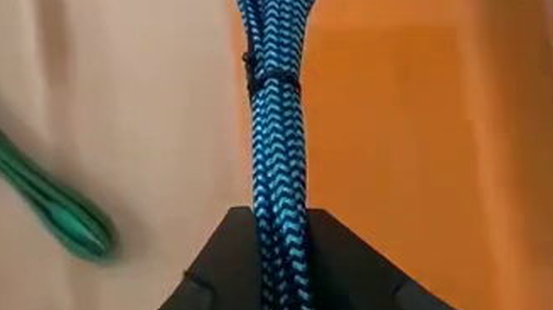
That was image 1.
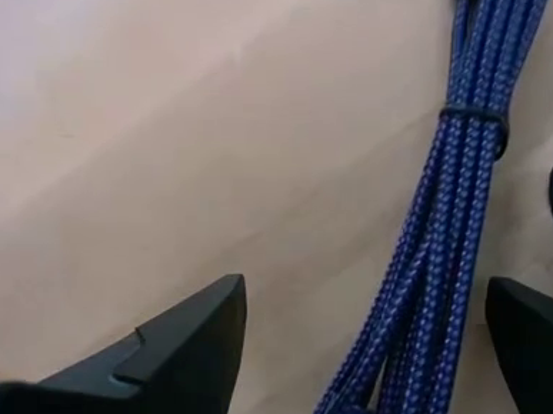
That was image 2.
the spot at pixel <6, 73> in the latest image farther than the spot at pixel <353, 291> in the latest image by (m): 0.038
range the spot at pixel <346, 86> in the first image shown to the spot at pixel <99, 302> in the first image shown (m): 0.164
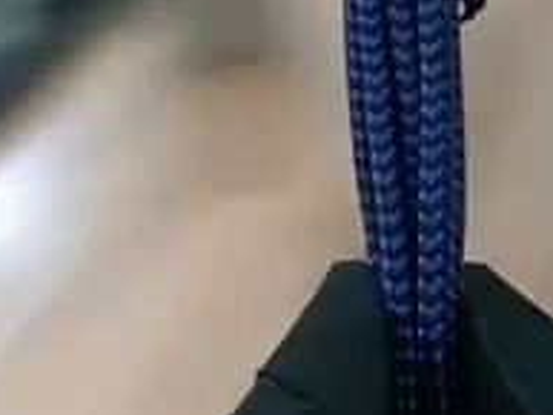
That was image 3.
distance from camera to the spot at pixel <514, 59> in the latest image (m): 0.544
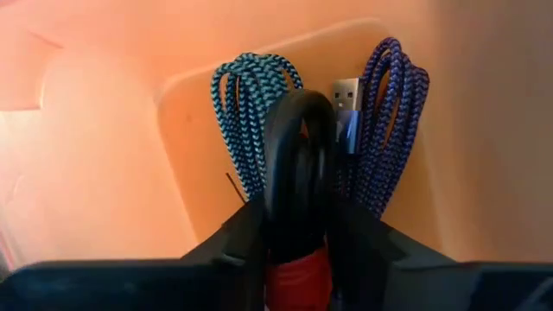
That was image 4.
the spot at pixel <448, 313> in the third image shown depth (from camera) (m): 0.091
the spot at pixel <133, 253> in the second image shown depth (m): 0.137
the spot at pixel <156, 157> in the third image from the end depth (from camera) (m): 0.139
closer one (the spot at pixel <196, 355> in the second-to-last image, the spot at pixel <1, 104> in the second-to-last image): spot at pixel <196, 355> in the second-to-last image
